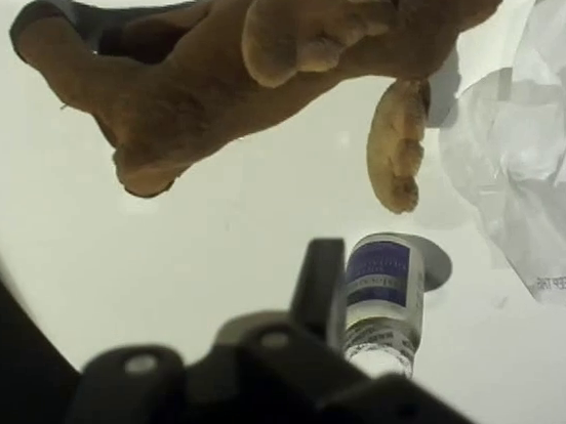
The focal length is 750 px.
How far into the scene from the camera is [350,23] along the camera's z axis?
28.8 centimetres

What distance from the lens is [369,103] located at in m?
0.39

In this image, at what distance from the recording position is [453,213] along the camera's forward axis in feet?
1.38

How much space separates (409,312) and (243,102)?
14.7cm

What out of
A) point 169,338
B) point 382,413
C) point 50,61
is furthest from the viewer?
point 169,338

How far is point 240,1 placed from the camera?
334mm

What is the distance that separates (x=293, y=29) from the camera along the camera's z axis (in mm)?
291

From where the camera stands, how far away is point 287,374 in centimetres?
10.9

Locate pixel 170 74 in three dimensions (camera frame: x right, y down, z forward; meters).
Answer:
(-0.046, -0.058, 0.323)

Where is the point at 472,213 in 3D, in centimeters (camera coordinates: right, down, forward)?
(10.8, 0.1, 41.9)

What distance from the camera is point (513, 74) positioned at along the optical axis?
1.137 ft

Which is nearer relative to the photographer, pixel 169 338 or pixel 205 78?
pixel 205 78

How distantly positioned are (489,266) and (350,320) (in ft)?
0.34

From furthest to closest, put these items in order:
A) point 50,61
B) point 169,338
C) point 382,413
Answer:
point 169,338
point 50,61
point 382,413

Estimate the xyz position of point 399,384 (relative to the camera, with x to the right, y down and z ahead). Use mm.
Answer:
(15, 22, 97)

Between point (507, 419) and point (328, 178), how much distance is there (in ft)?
0.77

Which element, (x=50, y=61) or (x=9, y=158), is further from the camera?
(x=9, y=158)

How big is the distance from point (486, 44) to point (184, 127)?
0.498 feet

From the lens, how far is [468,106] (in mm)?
377

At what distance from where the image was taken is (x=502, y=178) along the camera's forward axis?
39.8 centimetres

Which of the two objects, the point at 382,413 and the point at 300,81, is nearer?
the point at 382,413

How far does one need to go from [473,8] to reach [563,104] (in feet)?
0.20

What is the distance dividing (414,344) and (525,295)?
0.10 meters
